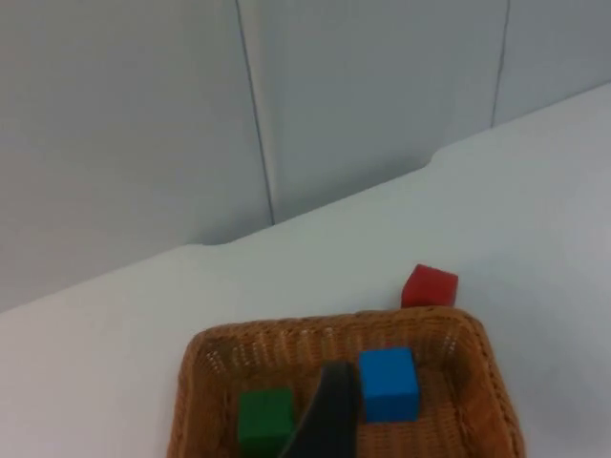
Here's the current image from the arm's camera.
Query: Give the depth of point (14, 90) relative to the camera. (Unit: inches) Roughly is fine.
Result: Roughly 23in.
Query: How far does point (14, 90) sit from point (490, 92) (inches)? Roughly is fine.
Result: Looks like 26in.
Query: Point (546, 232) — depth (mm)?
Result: Close to 763mm.
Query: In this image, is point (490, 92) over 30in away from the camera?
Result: yes
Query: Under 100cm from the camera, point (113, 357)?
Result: yes
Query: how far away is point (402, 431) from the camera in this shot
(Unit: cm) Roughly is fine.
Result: The depth is 55cm.
